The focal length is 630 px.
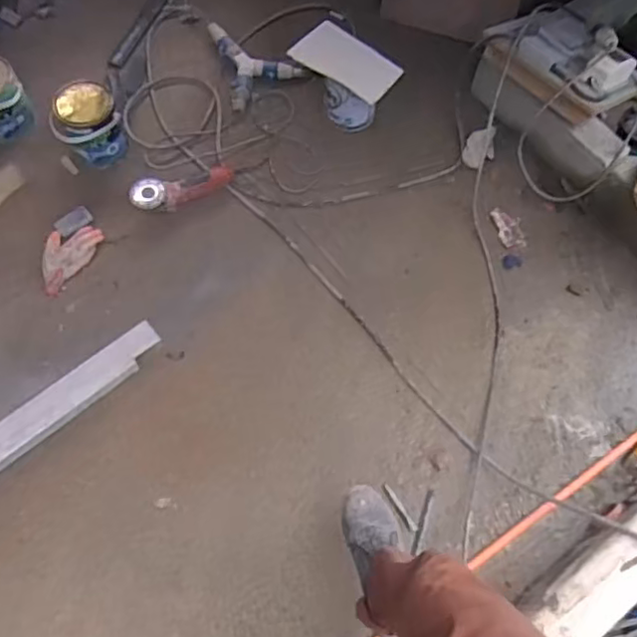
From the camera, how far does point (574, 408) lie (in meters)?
1.602

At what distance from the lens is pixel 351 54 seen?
69.37 inches

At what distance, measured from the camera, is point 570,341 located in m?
1.669

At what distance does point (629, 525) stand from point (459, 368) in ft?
1.738

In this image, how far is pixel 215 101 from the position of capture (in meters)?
1.984

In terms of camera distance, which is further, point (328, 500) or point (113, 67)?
point (113, 67)

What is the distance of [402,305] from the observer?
172.8 centimetres

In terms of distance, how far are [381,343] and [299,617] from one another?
69.5cm

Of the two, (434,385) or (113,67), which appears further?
(113,67)

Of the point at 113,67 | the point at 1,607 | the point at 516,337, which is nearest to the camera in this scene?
the point at 1,607

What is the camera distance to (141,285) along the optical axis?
1732mm

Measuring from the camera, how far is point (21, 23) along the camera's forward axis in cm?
211.7

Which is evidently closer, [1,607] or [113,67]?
[1,607]

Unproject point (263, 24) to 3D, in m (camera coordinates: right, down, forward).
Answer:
(-0.196, -1.042, 2.238)

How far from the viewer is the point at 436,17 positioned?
2.032 meters

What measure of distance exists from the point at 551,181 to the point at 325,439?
969 millimetres

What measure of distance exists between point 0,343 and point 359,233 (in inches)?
40.04

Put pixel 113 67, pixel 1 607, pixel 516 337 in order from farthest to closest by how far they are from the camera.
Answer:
pixel 113 67 > pixel 516 337 > pixel 1 607

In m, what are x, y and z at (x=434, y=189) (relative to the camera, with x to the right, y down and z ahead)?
(0.340, -0.377, 1.851)

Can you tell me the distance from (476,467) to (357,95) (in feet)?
3.507

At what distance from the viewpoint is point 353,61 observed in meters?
1.769

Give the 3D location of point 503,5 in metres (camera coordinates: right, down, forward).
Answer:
(0.571, -0.969, 1.956)

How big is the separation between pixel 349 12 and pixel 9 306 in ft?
4.826
